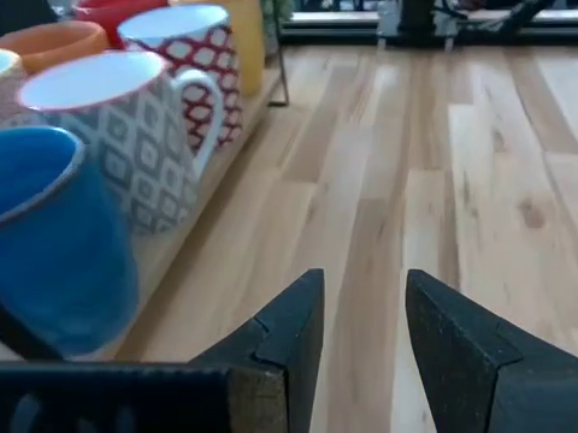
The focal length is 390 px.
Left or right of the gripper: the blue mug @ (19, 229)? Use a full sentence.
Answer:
To line up with the blue mug @ (19, 229), the gripper must shift left.
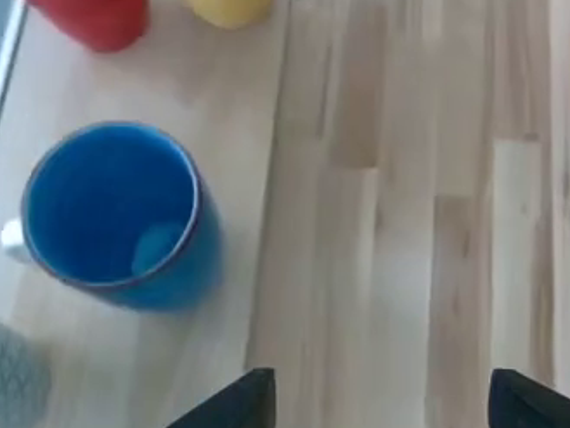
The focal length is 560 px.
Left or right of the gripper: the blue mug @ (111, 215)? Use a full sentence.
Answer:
To line up with the blue mug @ (111, 215), the gripper must shift left.
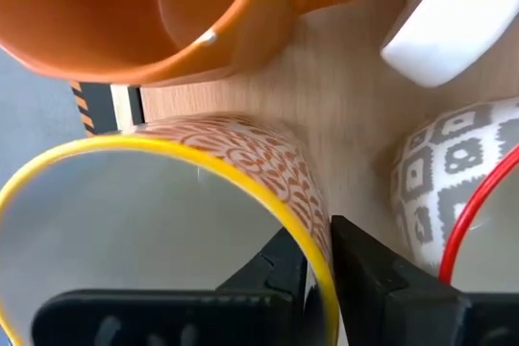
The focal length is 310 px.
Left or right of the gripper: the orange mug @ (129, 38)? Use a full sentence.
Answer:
To line up with the orange mug @ (129, 38), the gripper must shift left.
